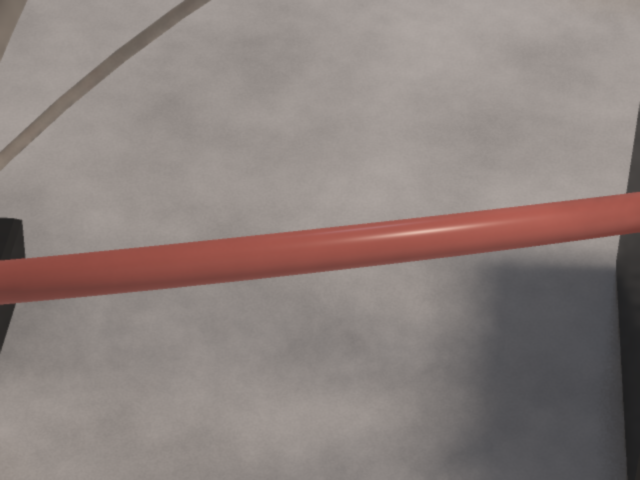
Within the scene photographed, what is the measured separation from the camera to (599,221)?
1.682 ft

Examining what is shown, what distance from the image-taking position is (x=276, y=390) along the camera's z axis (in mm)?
631

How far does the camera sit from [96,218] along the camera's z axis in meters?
0.698

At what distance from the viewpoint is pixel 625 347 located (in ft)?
2.074

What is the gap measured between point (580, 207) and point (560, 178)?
0.214m

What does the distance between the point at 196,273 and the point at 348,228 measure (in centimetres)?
3.9

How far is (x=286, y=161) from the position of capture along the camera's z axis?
2.385 feet

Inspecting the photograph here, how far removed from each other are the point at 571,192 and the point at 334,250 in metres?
0.253

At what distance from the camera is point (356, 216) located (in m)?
0.702

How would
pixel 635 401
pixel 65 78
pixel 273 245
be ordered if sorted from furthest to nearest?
1. pixel 65 78
2. pixel 635 401
3. pixel 273 245

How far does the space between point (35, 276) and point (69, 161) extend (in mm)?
252

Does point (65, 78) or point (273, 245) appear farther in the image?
point (65, 78)

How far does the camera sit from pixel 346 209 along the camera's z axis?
0.705m

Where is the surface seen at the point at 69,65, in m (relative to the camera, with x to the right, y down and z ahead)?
(-0.097, -0.067, 0.773)

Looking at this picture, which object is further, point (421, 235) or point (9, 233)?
point (9, 233)

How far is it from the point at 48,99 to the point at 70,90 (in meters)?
0.141

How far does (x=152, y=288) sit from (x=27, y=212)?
0.764ft

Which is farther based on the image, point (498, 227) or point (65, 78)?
point (65, 78)

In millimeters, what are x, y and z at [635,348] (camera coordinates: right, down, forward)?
(95, 33, 604)

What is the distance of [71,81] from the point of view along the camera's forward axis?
764mm

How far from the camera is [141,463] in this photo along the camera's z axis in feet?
1.981

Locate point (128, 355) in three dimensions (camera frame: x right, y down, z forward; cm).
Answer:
(-6.1, 3.7, 64.2)

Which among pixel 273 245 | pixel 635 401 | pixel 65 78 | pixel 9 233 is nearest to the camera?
pixel 273 245
